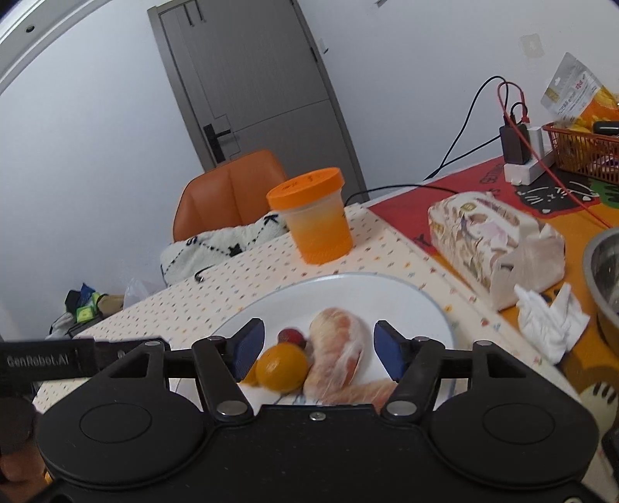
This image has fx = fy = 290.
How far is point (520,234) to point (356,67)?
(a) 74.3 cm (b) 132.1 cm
(b) 132.1 cm
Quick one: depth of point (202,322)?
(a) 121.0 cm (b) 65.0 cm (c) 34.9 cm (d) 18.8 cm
(c) 34.9 cm
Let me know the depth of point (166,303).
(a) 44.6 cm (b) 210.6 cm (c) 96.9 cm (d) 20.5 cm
(a) 44.6 cm
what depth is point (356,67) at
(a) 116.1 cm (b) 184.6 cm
(a) 116.1 cm
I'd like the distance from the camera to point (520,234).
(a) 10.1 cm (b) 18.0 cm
(b) 18.0 cm
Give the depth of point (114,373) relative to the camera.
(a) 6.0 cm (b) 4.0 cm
(a) 6.0 cm
